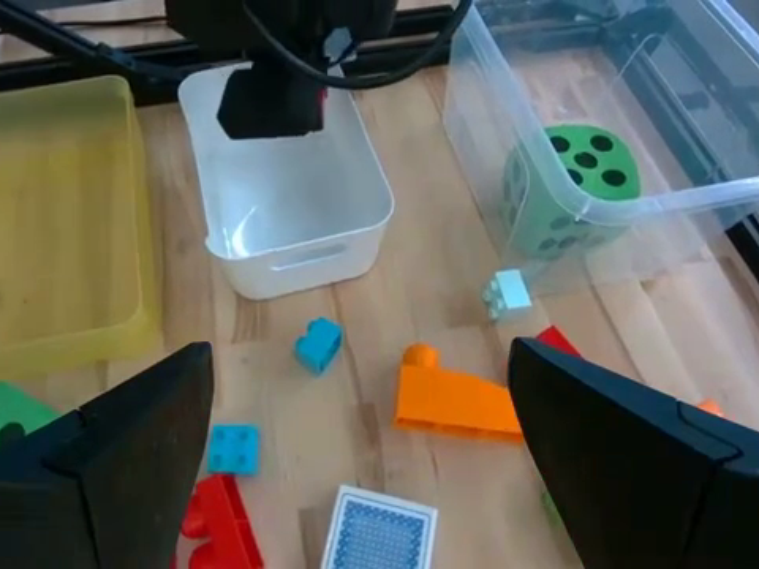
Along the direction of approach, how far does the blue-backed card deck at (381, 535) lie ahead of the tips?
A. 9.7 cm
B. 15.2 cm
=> B.
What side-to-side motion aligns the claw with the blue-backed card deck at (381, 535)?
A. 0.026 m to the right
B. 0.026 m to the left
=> A.
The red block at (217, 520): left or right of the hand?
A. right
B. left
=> B.
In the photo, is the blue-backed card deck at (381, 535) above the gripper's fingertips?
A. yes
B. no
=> B.
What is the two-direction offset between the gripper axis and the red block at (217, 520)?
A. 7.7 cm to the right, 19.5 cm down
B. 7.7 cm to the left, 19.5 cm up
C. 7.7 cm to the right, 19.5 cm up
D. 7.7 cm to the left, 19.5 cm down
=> D.
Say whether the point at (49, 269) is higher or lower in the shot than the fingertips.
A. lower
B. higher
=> B.
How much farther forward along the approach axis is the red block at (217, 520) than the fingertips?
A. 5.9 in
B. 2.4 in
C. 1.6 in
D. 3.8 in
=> A.
